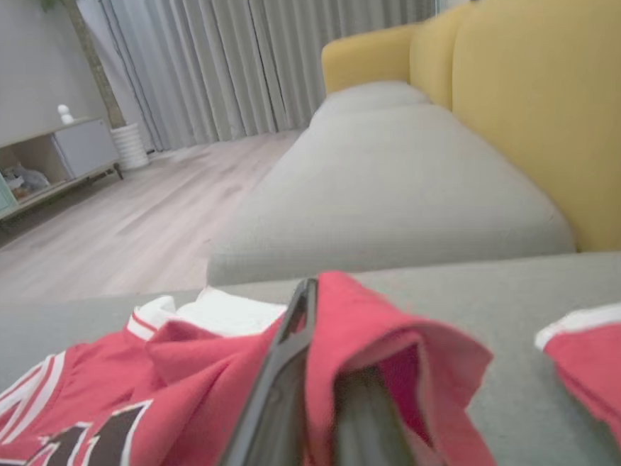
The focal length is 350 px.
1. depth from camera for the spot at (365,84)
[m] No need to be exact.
2.53 m
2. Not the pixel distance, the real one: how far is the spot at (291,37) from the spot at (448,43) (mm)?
2215 mm
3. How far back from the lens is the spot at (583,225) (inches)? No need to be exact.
20 in
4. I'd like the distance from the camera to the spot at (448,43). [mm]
1348 mm
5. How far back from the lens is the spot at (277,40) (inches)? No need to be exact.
127 in
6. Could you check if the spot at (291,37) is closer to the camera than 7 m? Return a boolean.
True
